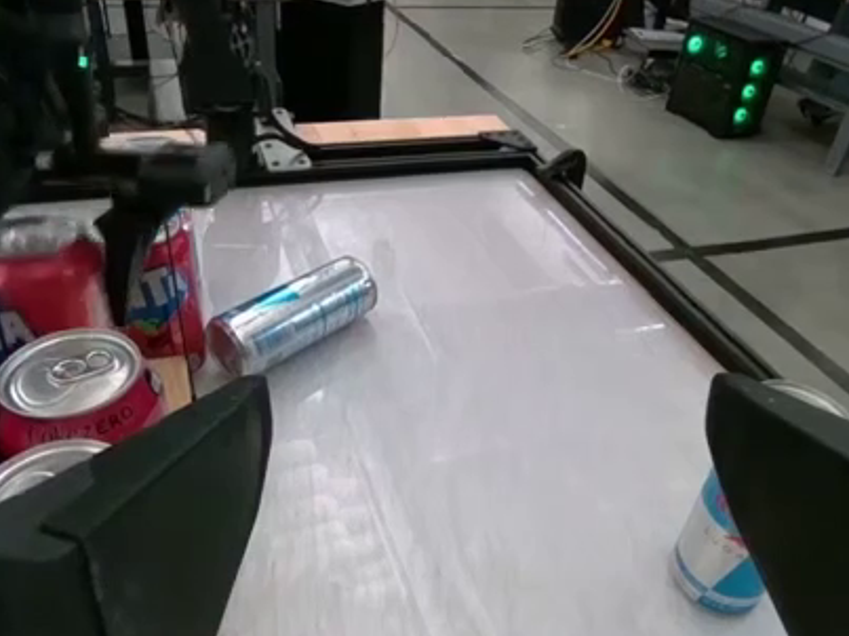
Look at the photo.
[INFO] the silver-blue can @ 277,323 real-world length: 13.9cm
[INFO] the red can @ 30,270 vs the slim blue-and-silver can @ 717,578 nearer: the red can
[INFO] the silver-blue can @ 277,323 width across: 5.0cm
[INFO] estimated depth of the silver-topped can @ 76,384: 27.0cm
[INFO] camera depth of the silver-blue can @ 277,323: 50.5cm
